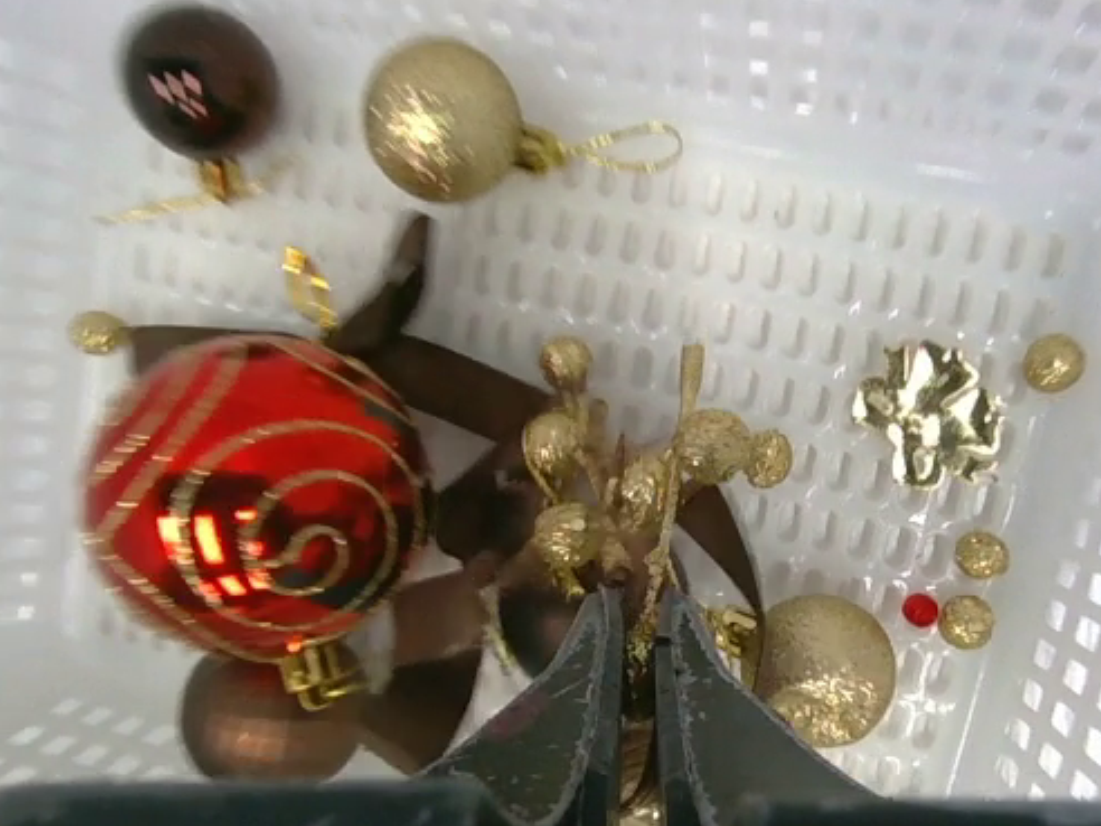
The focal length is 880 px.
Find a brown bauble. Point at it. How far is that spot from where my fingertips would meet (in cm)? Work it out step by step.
Where the fingertips would meet: pixel (647, 614), depth ≈ 14.9 cm
Brown bauble: pixel (245, 728), depth ≈ 21.6 cm
Forward = object depth - fingertip depth = 21.6 - 14.9 = 6.7 cm
Right of the fingertips ≈ -10.1 cm
Down from the fingertips ≈ 3.8 cm
Distance = sqrt(forward^2 + right^2 + down^2) = sqrt(6.7^2 + (-10.1)^2 + 3.8^2) = 12.7 cm
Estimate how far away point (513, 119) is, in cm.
21.0
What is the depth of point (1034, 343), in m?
0.212
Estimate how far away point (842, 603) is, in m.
0.216
